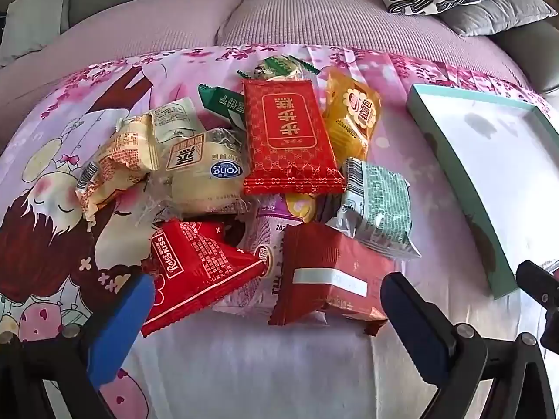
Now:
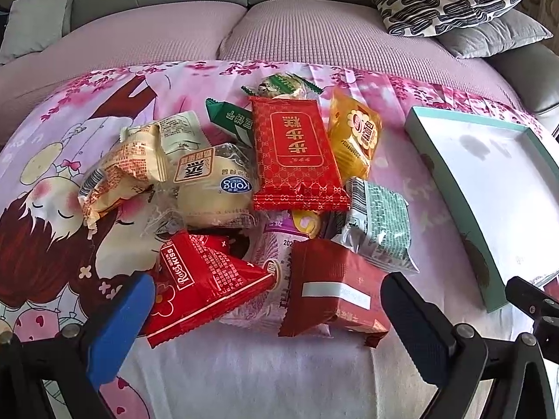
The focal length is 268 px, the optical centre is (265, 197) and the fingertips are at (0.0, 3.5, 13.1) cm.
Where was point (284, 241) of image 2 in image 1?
[276, 226]
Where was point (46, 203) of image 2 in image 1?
[47, 198]
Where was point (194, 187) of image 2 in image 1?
[186, 175]
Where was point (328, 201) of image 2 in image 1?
[322, 183]
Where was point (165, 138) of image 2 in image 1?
[159, 127]
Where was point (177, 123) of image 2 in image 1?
[172, 111]
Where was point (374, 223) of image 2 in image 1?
[371, 205]
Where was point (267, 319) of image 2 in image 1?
[261, 306]
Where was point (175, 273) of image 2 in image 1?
[164, 261]
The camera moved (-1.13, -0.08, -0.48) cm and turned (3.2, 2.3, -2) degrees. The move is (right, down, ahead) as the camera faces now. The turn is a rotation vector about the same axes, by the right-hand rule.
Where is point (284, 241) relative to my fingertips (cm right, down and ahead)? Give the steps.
In image 1: (276, 226)
Lens distortion: small
Without the rotation = (276, 226) rotated by (-3.2, -2.3, 2) degrees = (264, 241)
Shift in x = 264 − 284 = -20 px
Pixels from centre = 264 − 265 = -1 px
Depth = (focal length × move right − pixels from centre × move ahead) / shift = (268 × (-1.13) − (-1) × (-0.48)) / (-20) = (-302.84 − 0.48) / (-20) = -303.32 / (-20) = 15.2 cm
Right of the camera = (x − centre x) × depth / focal length = (284 − 265) × 15.2 / 268 = 1.1 cm
Down from the camera = (y − centre y) × depth / focal length = (241 − 197) × 15.2 / 268 = 2.5 cm
From the fingertips = (right, down, depth) − fingertips = (1.1, 2.5, 15.2) − (0.0, 3.5, 13.1) = (1.1, -1.0, 2.1) cm
Would closing now pinch that exact spot? no
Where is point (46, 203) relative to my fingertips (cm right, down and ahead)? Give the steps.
In image 1: (47, 198)
Lens distortion: too large to triangulate
Depth by eye ≈ 19.8 cm
Right of the camera ≈ -21.6 cm
Down from the camera ≈ 0.5 cm
From the fingertips = (right, down, depth) − fingertips = (-21.6, 0.5, 19.8) − (0.0, 3.5, 13.1) = (-21.6, -3.0, 6.7) cm
Would closing now pinch that exact spot? no
